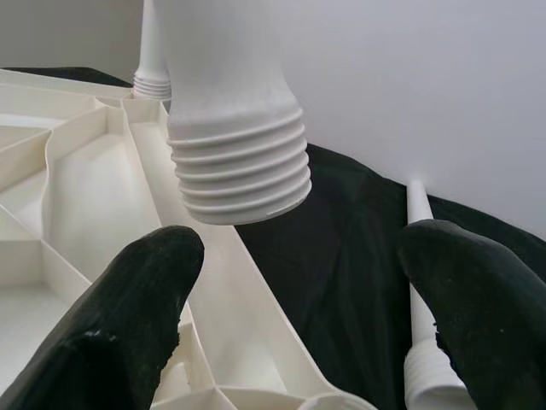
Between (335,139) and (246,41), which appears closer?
(246,41)

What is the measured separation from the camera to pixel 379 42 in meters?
0.431

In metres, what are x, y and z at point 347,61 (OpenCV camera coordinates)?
(0.098, -0.182, 0.454)

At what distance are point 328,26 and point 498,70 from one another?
208 mm

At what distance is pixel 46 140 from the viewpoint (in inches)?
11.72

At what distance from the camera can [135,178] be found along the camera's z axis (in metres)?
0.313

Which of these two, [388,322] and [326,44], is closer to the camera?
[388,322]

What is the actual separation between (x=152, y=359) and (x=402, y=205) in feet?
1.346

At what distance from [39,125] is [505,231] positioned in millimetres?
537

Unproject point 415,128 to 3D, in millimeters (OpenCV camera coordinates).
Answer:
(181, -91, 439)

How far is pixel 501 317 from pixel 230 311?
16.5 cm

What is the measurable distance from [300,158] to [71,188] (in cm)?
24.4

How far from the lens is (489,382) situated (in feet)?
0.214

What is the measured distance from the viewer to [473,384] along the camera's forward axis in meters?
0.069

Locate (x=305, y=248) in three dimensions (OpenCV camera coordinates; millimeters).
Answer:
(28, 41, 289)

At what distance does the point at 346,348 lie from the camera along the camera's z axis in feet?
0.675

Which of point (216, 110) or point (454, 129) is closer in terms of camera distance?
point (216, 110)

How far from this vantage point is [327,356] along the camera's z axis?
198 millimetres

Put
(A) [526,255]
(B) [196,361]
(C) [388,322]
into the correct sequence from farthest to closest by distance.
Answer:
(A) [526,255], (C) [388,322], (B) [196,361]

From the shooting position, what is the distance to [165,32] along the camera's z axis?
0.326ft

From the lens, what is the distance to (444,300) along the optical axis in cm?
7.8

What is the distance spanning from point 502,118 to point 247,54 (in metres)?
0.407

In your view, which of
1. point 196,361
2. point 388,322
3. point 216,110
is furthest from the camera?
point 388,322
